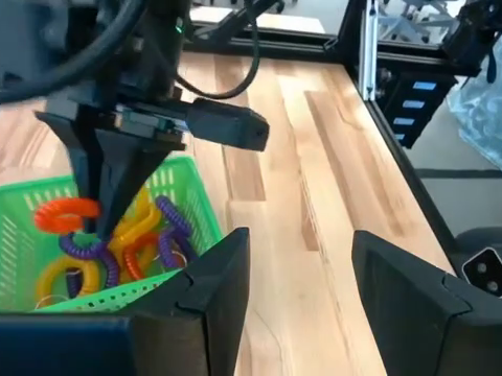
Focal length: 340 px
What is the fingertip distance to the green basket at (21, 249), in m?
Answer: 0.254 m
The orange coil at (61, 213) is on the left or the right of the end effector?
Answer: left
The orange coil at (61, 213) — depth, in m?
Answer: 0.196 m
